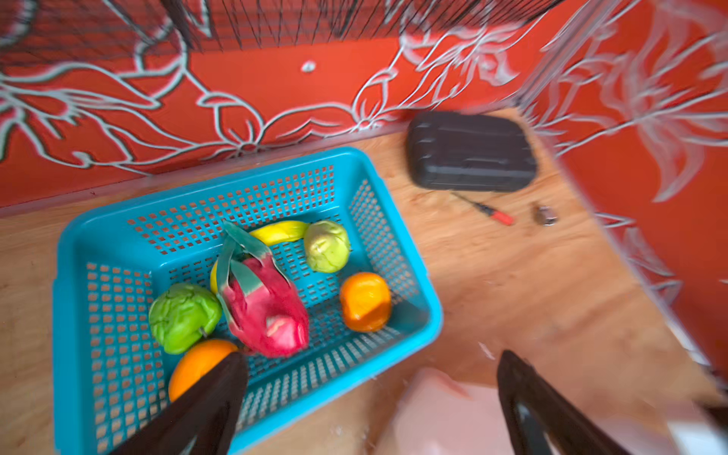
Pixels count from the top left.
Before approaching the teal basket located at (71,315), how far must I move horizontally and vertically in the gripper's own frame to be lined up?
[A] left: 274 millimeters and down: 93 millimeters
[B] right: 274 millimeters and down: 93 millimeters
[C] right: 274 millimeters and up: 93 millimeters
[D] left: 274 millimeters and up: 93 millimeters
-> A
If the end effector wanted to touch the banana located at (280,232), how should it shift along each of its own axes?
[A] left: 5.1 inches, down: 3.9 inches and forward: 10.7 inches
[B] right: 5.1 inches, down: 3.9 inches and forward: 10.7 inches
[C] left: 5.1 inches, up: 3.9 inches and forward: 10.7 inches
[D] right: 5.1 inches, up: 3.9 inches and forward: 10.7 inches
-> A
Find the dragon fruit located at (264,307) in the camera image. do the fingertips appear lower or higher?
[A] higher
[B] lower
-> B
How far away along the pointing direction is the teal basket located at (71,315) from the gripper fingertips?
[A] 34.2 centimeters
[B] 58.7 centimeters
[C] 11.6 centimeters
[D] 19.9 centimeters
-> C
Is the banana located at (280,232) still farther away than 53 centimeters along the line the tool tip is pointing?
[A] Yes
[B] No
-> B
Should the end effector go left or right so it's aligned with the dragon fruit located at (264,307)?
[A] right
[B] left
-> B
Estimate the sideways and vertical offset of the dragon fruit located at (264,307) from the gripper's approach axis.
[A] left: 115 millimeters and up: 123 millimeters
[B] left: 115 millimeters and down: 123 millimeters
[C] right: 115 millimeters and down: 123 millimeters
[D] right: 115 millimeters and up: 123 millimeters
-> B
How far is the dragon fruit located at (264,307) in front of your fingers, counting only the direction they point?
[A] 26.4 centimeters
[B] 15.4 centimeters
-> B
